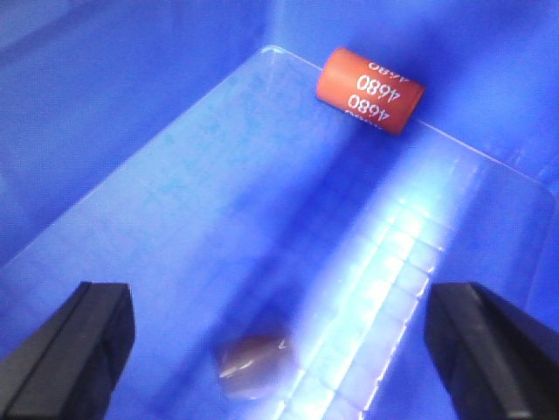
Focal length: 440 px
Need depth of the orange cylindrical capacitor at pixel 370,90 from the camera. 325 millimetres
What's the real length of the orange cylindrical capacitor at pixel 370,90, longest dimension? 75 millimetres
